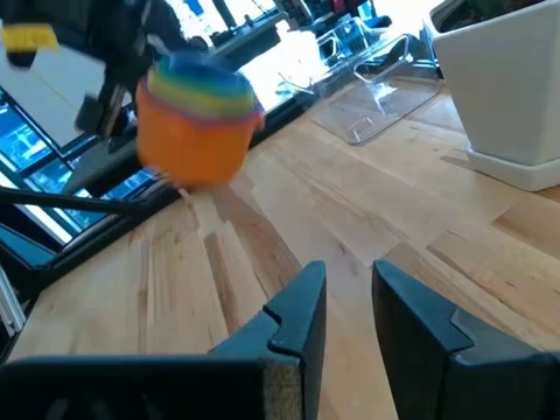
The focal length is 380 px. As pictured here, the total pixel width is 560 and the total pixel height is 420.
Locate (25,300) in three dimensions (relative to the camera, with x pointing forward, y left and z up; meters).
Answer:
(0.705, 0.445, -0.159)

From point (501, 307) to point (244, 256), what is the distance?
277 millimetres

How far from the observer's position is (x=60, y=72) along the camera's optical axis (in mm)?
2955

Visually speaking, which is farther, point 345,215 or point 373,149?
point 373,149

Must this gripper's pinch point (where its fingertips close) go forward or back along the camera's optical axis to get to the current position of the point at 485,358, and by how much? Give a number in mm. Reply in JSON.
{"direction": "back", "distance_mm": 54}

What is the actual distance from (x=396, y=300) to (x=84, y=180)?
1.142 meters

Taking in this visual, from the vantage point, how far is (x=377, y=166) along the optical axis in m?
0.434

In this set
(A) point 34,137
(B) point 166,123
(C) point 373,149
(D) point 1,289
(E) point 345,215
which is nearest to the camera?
(B) point 166,123

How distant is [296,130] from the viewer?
682mm

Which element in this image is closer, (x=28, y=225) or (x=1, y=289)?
(x=1, y=289)

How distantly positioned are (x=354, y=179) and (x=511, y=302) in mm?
247

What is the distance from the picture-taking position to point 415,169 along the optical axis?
387 mm

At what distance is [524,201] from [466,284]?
0.289ft

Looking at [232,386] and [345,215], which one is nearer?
[232,386]

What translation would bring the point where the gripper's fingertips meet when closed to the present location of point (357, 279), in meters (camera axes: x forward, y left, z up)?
(0.201, -0.043, -0.039)

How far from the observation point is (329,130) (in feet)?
1.966

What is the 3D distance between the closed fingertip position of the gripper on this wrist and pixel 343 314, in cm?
19.3

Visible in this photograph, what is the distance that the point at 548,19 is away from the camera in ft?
0.630

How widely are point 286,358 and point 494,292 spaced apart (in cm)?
22.6

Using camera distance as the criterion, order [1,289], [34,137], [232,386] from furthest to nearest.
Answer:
[34,137]
[1,289]
[232,386]

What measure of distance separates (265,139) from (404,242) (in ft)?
1.552

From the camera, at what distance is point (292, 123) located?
73.0 centimetres

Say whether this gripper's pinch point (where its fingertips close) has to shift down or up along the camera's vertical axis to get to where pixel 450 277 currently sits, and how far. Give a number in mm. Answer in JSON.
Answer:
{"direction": "down", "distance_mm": 29}

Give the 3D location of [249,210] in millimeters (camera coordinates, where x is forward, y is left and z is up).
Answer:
(524, 41, -1)

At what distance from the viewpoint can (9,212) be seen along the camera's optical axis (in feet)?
10.745

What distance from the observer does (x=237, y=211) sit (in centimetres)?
54.1

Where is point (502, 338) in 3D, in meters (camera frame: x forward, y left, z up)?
(0.060, -0.037, -0.022)
